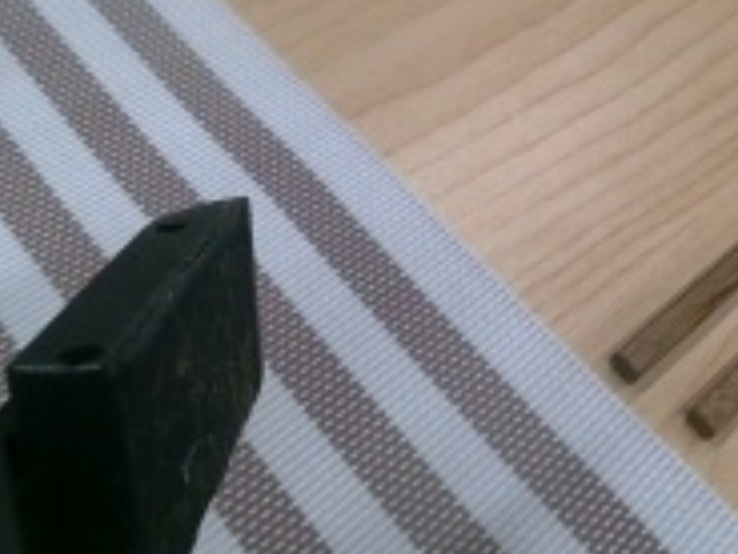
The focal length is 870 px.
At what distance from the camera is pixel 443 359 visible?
0.17m

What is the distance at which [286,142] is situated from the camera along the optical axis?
198mm

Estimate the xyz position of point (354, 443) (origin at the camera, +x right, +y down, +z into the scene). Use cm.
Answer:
(-0.2, 3.0, 16.5)

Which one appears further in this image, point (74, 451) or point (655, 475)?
point (655, 475)

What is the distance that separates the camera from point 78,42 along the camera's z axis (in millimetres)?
210

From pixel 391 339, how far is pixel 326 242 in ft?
0.09

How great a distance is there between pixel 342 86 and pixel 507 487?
0.10 metres

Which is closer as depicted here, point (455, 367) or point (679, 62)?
point (455, 367)

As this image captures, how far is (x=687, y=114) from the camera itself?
20.8 centimetres

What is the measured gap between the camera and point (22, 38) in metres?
0.21

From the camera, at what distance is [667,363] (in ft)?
0.57

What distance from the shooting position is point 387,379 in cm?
17.1

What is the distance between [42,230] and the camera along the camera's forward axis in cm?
18.5

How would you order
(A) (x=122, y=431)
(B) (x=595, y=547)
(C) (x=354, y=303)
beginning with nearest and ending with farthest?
(A) (x=122, y=431)
(B) (x=595, y=547)
(C) (x=354, y=303)

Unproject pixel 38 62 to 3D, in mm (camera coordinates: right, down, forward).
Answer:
(-76, -50, 206)

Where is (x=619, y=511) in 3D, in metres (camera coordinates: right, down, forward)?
(0.046, 0.043, 0.159)

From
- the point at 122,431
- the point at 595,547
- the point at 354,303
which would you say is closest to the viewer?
the point at 122,431

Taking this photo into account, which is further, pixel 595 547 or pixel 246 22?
pixel 246 22

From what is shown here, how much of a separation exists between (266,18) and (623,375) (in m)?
0.12

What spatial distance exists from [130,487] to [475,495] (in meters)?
0.10

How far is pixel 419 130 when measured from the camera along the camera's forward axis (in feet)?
0.66

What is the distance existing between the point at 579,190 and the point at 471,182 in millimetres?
25
